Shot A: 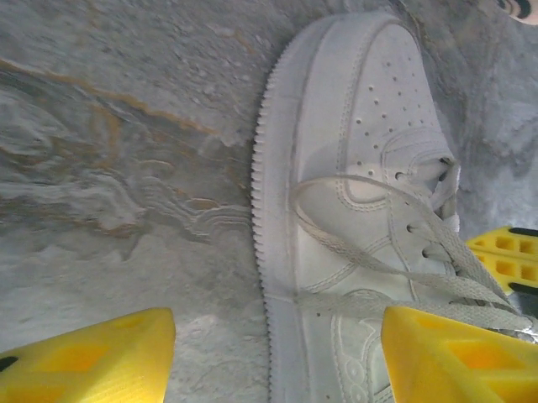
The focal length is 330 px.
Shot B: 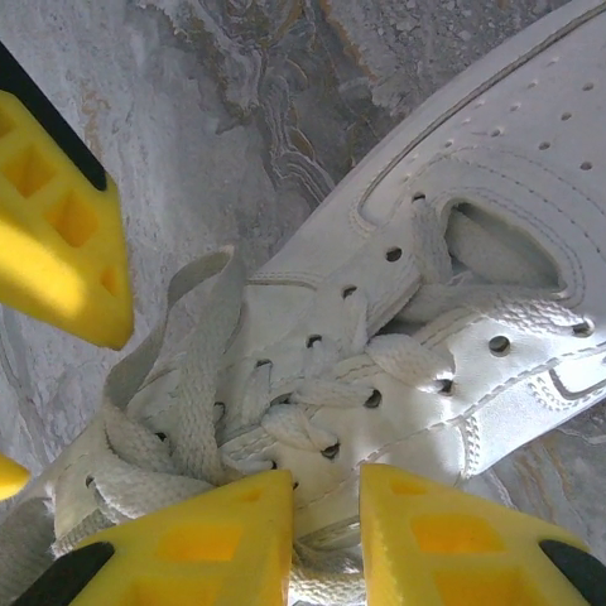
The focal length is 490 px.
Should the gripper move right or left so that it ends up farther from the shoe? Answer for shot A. left
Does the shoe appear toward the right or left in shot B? right
